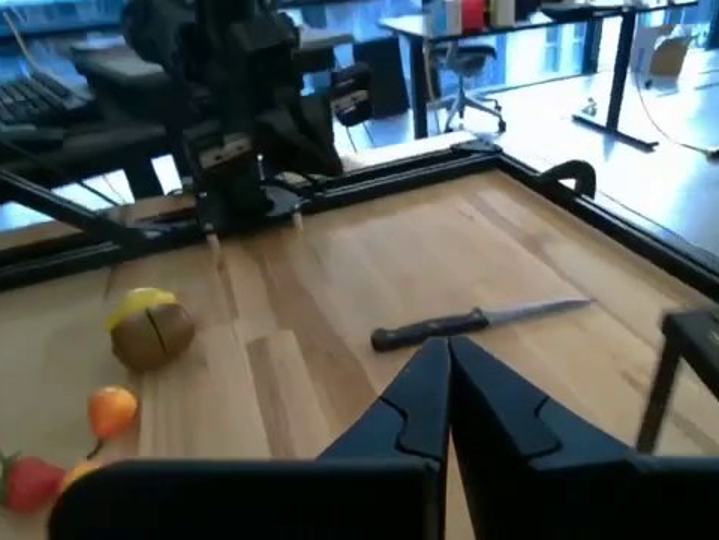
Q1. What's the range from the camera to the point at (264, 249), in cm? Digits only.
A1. 60.2

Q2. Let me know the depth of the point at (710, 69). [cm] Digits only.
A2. 410.9

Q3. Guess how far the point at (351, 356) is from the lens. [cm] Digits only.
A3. 42.6

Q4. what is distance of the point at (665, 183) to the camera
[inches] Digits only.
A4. 98.7

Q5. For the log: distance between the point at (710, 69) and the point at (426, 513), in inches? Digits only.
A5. 217.0

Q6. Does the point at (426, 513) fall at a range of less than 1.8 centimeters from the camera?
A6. No.

